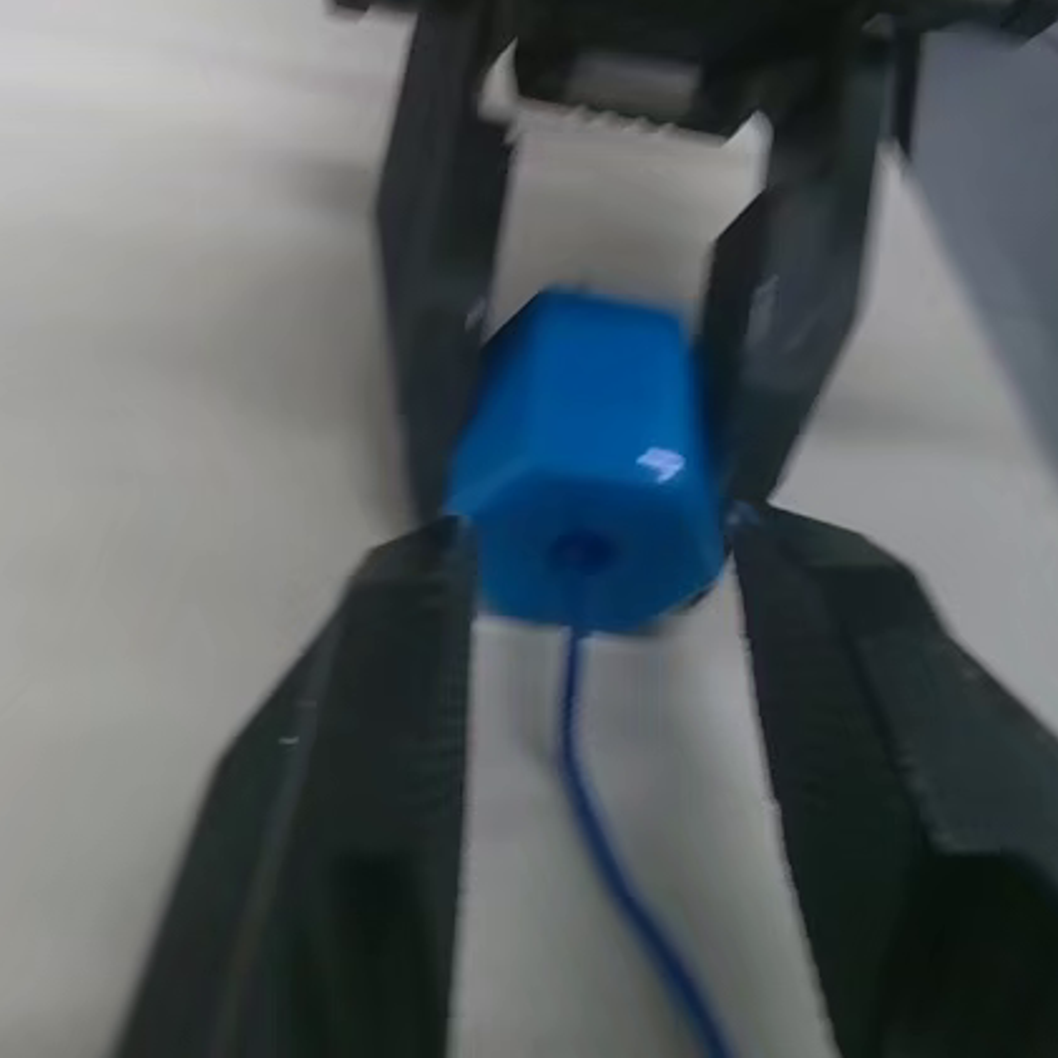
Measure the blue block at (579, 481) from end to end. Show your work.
Physical size ≈ 4.2 cm
Endpoints: (545, 292), (606, 628)
Apparent size = √((606 - 545)² + (628 - 292)²) = 341 px
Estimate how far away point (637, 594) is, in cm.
11.4
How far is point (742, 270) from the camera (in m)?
0.127
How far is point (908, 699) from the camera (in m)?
0.066
